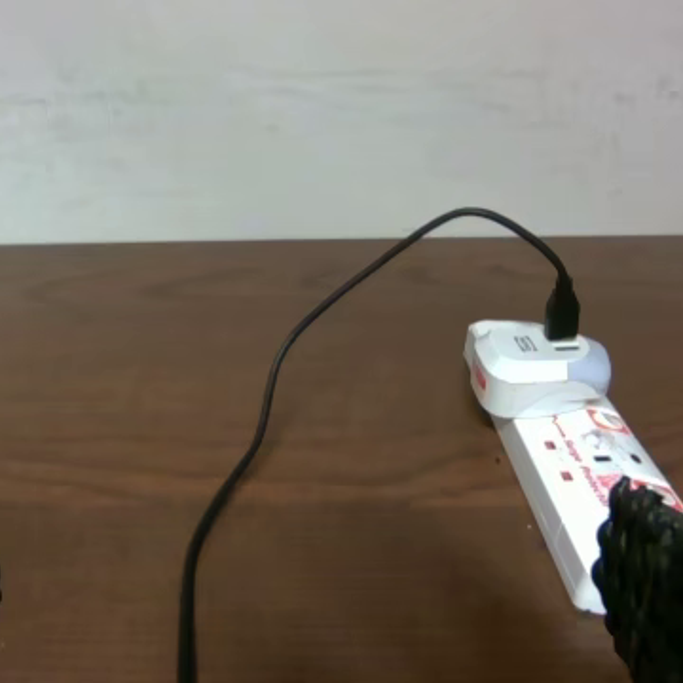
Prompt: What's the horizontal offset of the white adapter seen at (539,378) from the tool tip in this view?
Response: Right: 0.133 meters

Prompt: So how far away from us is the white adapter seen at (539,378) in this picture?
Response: 0.322 meters

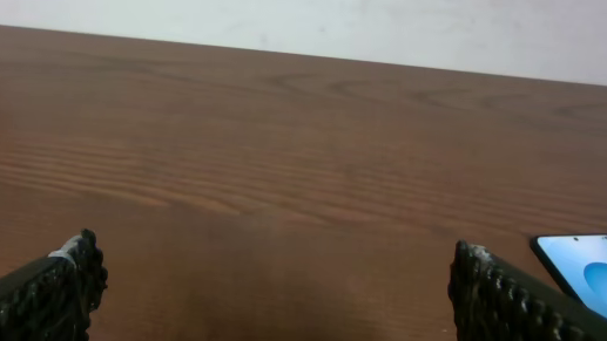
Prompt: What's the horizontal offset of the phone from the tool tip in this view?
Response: Right: 0.241 meters

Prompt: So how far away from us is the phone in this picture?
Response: 0.287 meters

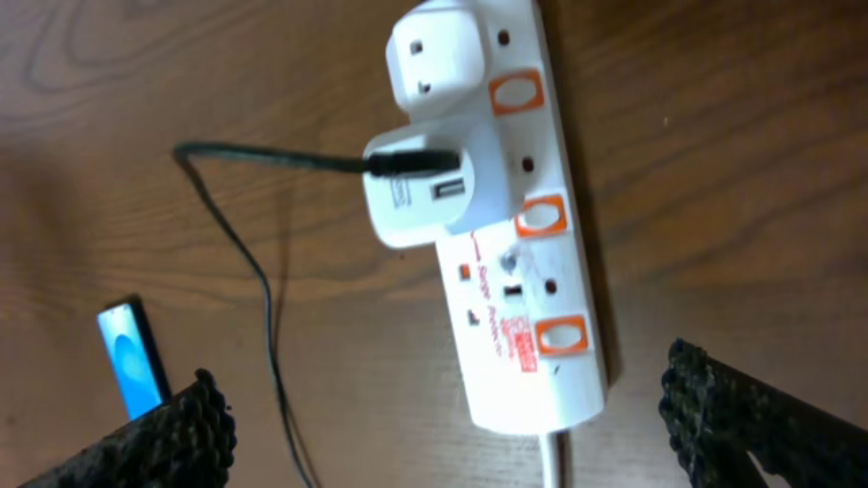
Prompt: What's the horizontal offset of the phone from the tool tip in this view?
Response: Left: 0.287 meters

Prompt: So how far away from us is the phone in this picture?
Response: 0.405 meters

